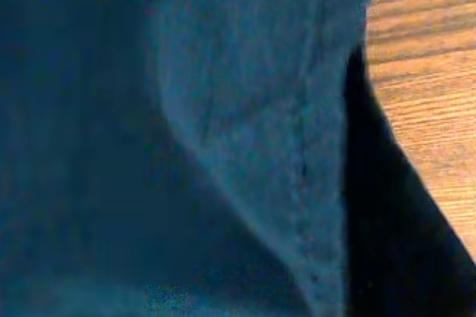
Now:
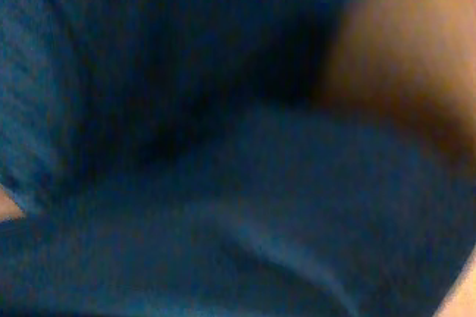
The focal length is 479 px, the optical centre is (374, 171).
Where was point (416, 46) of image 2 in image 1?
out of view
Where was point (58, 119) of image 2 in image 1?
out of view
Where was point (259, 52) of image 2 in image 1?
out of view
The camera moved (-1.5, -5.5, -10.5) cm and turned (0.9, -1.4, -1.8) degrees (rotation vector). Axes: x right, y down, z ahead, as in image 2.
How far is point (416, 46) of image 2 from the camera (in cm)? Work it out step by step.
Same point in image 1: out of view, so can't triangulate
Estimated depth ~ 30.9 cm
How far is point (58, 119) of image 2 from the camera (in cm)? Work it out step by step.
Same point in image 1: out of view, so can't triangulate
Estimated depth ~ 38.7 cm
